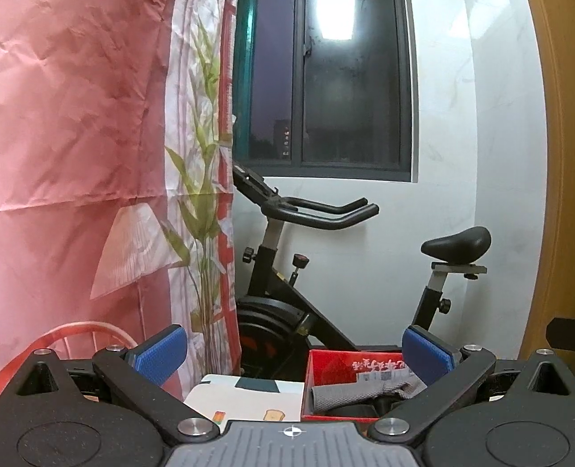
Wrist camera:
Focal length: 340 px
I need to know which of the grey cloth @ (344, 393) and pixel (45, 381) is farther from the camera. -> the grey cloth @ (344, 393)
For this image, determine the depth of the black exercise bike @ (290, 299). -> about 110.6 cm
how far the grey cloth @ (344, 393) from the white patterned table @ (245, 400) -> about 24.2 cm
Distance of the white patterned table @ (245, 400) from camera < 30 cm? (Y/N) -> N
